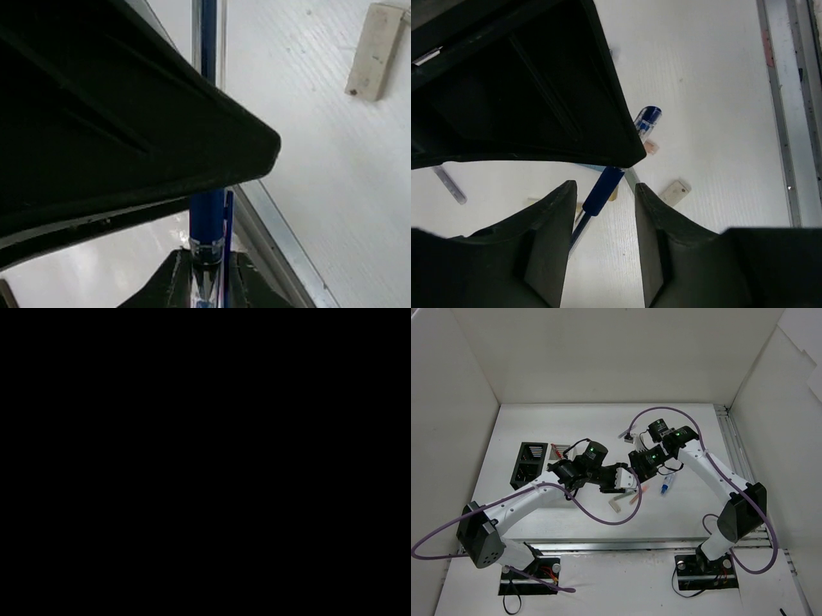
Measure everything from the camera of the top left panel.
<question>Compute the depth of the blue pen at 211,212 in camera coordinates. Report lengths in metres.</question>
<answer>About 0.136 m from the camera.</answer>
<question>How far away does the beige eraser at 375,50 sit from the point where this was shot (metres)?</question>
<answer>That's 0.275 m.</answer>
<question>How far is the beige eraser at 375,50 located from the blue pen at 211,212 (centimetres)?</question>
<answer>Estimated: 19.1 cm.</answer>
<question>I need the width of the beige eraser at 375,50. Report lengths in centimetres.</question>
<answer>It's about 2.1 cm across.</answer>
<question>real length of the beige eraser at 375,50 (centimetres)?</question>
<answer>I'd put the beige eraser at 375,50 at 5.4 cm.</answer>
